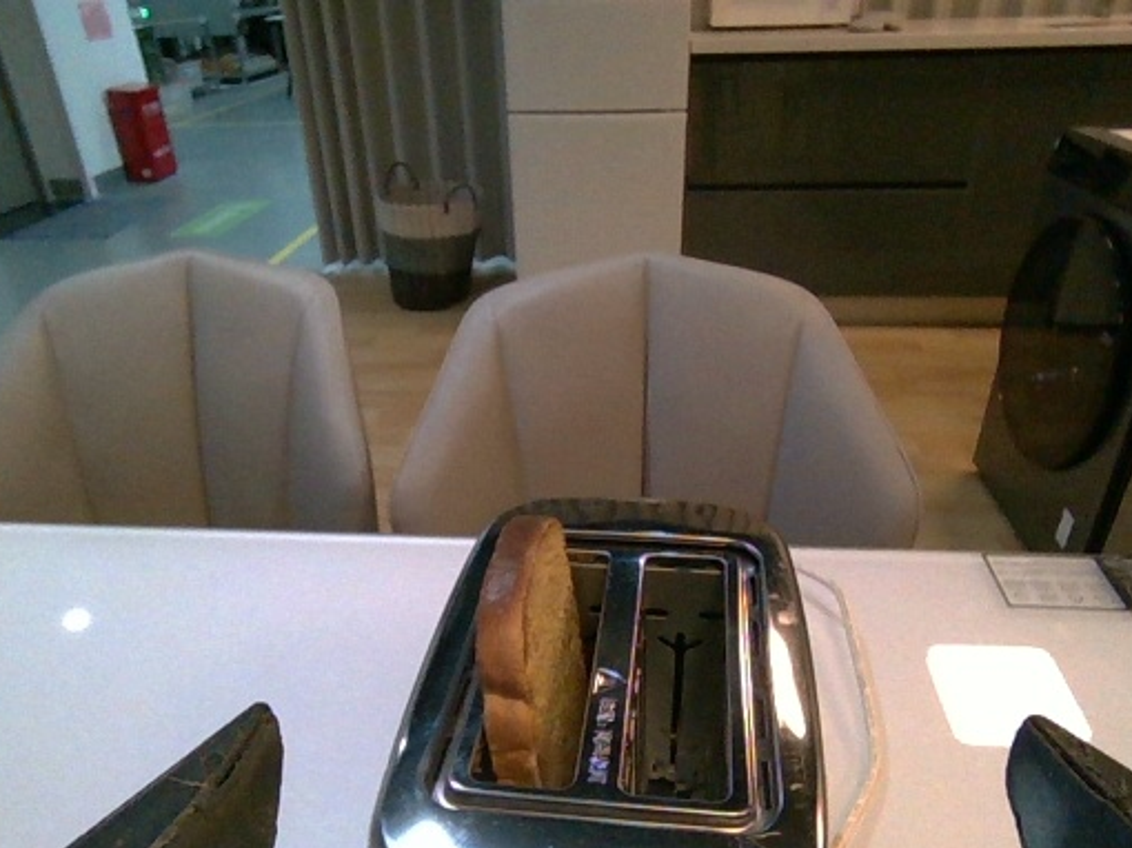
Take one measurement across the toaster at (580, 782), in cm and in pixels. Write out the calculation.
Actual span ≈ 15.4 cm
Edges: (382, 782), (822, 782)
Span in pixels = 822 − 382 = 440 px
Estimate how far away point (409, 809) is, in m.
0.298
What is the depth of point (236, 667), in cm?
65.8
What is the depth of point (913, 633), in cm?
67.5
